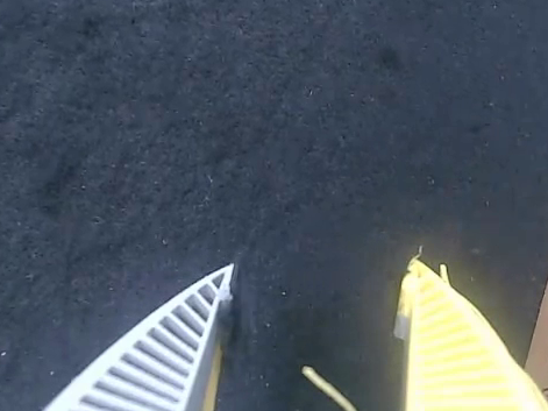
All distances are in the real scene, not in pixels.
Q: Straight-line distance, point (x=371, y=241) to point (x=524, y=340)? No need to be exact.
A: 7 cm
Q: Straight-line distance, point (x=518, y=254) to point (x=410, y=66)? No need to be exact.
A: 10 cm
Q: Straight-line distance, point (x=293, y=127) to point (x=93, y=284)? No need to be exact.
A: 10 cm
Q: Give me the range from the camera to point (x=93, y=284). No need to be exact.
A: 18 cm
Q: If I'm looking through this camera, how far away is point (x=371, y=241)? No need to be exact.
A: 20 cm
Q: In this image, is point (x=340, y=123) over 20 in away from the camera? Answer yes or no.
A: no
